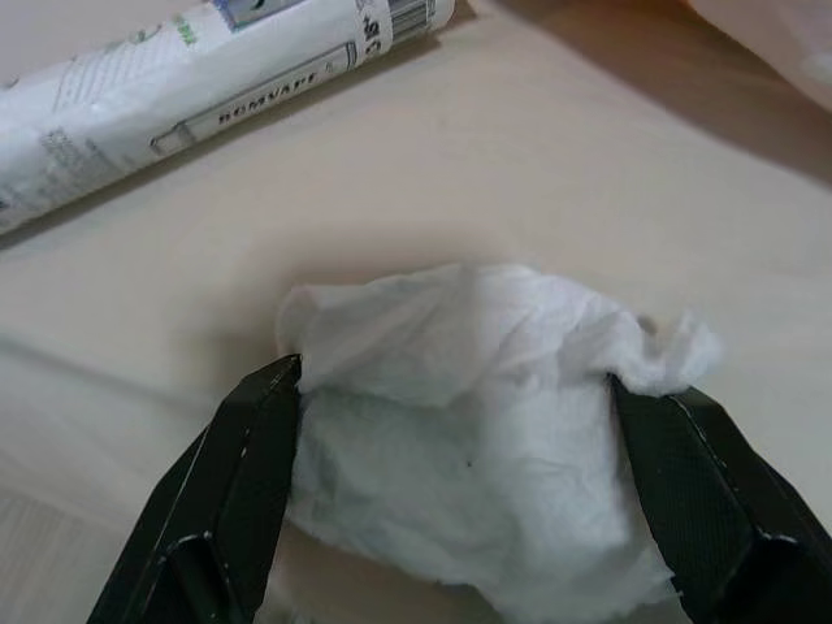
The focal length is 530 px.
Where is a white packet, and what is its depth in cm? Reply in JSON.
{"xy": [111, 111], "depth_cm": 10.0}
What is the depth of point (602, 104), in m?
0.120
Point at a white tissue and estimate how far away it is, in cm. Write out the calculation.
Pixel: (460, 458)
Endpoints: (450, 582), (511, 267)
Size in the image = sqrt((511 - 450)^2 + (582 - 267)^2) = 321 px
True size ≈ 5.2 cm
Depth = focal length * true size / size in the image = 530 * 5.2 / 321 = 8.6 cm
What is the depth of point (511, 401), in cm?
8.5
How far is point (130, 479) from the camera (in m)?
0.096
